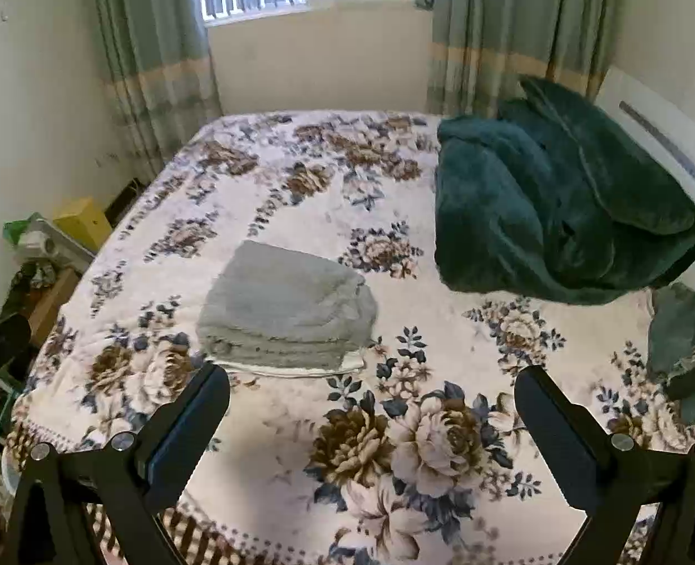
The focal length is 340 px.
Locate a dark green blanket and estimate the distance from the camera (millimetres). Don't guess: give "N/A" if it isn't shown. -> 557,202, 643 mm
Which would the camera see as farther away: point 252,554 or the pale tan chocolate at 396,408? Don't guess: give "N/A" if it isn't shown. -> N/A
